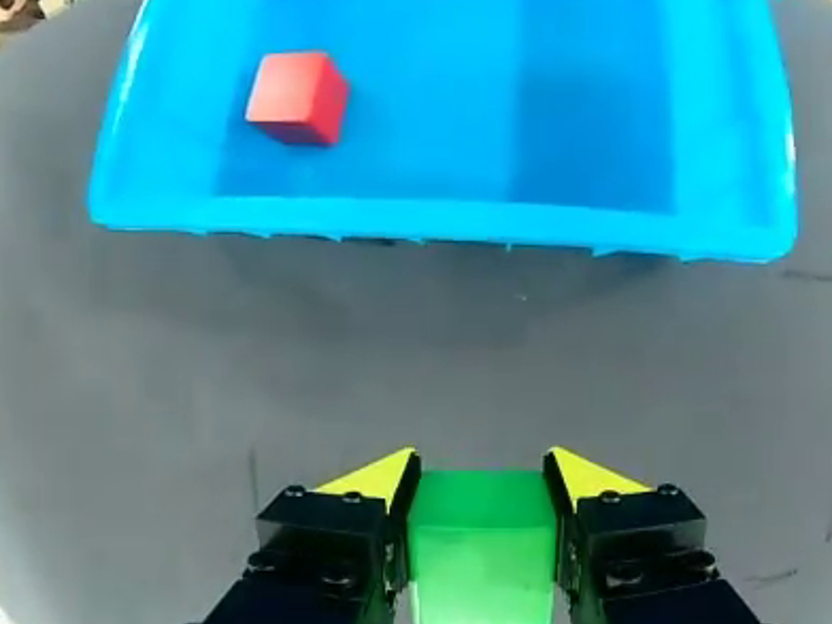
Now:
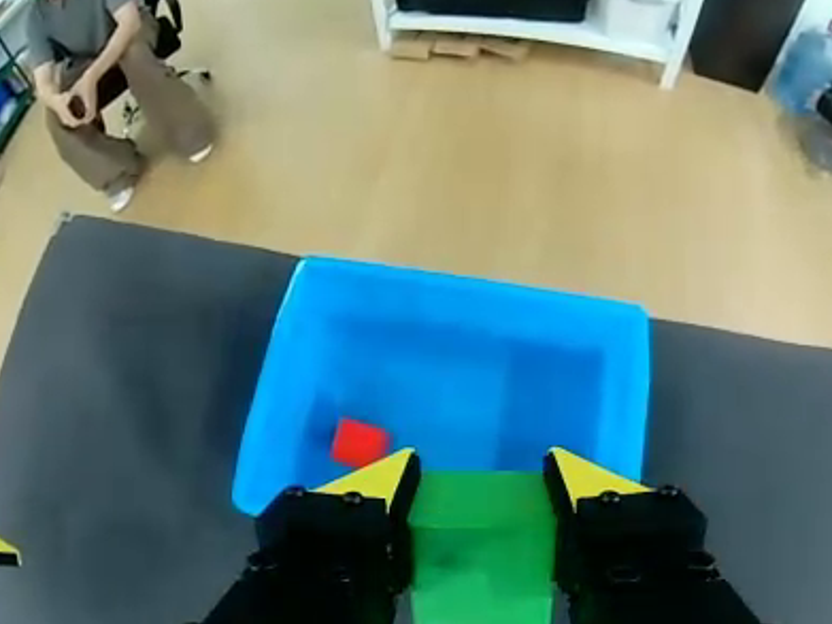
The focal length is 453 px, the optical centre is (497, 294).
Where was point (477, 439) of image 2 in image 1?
[482, 69]
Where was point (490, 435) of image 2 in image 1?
[502, 62]
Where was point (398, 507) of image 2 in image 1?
on the gripper
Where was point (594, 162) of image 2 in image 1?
out of view
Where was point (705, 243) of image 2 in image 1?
hidden
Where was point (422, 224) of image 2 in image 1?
hidden
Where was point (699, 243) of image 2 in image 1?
hidden
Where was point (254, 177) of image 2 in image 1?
hidden
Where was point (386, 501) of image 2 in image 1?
on the gripper
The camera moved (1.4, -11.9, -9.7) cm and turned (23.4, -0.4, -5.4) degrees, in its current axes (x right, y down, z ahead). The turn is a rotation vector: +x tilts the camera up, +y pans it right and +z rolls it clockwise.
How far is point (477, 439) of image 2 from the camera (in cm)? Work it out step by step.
Match in image 1: (482, 69)
Lens distortion: too large to triangulate
Estimated depth ≈ 30.0 cm
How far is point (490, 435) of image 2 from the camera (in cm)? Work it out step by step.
Match in image 1: (502, 62)
Lens distortion: too large to triangulate
Estimated depth ≈ 30.1 cm
